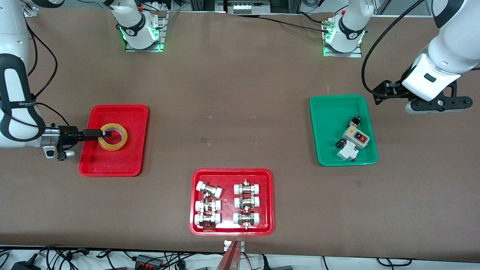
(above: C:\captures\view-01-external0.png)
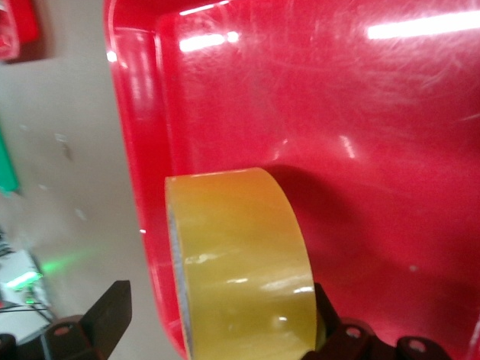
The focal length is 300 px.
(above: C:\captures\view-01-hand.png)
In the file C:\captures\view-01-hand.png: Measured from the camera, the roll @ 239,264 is 113 millimeters away.
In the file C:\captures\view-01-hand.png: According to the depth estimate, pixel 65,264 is 697 millimeters from the camera.
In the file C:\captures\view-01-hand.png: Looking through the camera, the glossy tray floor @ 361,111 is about 132 millimeters away.
